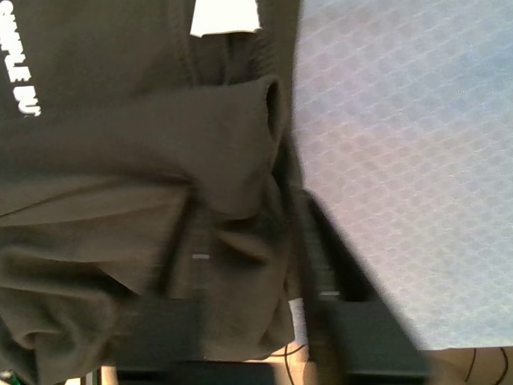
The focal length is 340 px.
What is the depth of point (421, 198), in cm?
16.7
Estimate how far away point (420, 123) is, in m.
0.150
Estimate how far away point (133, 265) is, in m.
0.167
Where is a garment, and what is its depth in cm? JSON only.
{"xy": [30, 201], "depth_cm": 15.0}
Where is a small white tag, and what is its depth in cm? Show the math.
Location: (223, 16)
Endpoints: (193, 18), (258, 18)
Span in pixels = 258 - 193 = 65 px
Actual span: about 2.5 cm
Depth = focal length * actual span / span in pixels = 340 * 2.5 / 65 = 13.1 cm
